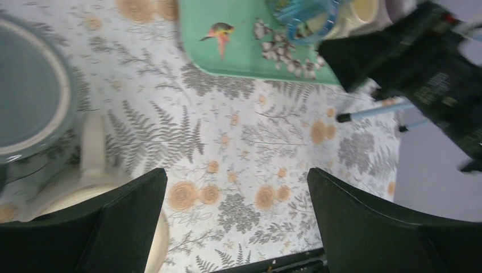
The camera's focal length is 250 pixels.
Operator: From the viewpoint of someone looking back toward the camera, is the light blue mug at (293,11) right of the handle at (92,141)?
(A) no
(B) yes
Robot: A
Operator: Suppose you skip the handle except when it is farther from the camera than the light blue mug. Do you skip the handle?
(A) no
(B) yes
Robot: B
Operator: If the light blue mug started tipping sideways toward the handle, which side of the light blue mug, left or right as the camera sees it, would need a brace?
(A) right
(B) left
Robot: B
